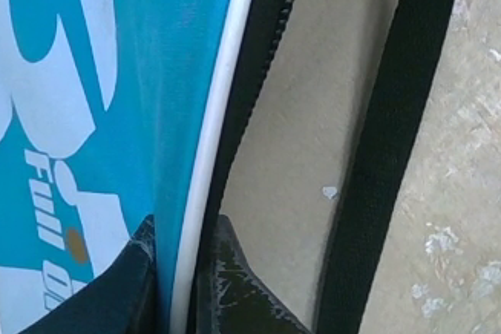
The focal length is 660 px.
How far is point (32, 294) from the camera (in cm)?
22.9
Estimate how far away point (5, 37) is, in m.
0.202
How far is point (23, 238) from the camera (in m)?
0.222
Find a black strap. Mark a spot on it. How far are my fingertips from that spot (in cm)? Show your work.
Where the fingertips would meet: pixel (194, 231), depth ≈ 14.8 cm
Black strap: pixel (420, 25), depth ≈ 24.1 cm
Ahead = object depth − fingertip depth = 24.1 − 14.8 = 9.3 cm
Right of the fingertips ≈ 7.8 cm
Down from the fingertips ≈ -5.9 cm
Total distance = √(ahead² + right² + down²) = √(9.3² + 7.8² + (-5.9)²) = 13.5 cm
